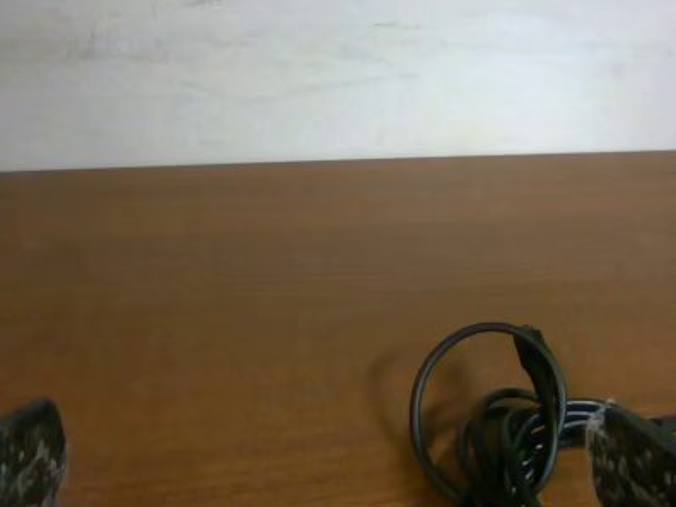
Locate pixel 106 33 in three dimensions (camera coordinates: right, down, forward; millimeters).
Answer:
(-227, -216, 535)

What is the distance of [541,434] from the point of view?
0.894 feet

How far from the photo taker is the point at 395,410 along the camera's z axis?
1.055ft

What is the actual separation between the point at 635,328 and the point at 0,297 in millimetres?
455

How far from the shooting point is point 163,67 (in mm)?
558

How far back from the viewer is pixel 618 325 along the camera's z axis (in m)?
0.389

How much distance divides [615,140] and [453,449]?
0.511 m

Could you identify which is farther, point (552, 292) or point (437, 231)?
point (437, 231)

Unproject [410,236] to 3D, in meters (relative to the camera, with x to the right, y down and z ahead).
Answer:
(0.064, -0.015, 0.490)

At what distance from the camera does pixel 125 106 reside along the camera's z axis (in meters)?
0.575

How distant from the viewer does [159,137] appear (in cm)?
59.6

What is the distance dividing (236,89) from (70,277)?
261 millimetres

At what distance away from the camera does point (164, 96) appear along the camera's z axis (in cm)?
57.3

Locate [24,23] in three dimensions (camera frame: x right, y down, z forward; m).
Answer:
(-0.301, -0.221, 0.523)

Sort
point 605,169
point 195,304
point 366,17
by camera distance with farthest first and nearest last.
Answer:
point 605,169
point 366,17
point 195,304

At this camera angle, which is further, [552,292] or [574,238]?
[574,238]

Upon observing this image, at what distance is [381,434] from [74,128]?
47.0 cm

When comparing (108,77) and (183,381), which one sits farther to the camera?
(108,77)

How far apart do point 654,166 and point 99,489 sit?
2.080 ft

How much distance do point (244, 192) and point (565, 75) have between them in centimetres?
37.7

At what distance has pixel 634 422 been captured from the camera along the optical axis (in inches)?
3.45

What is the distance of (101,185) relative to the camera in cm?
57.0

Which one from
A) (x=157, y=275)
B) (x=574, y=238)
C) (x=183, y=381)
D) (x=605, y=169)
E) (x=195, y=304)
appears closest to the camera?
(x=183, y=381)
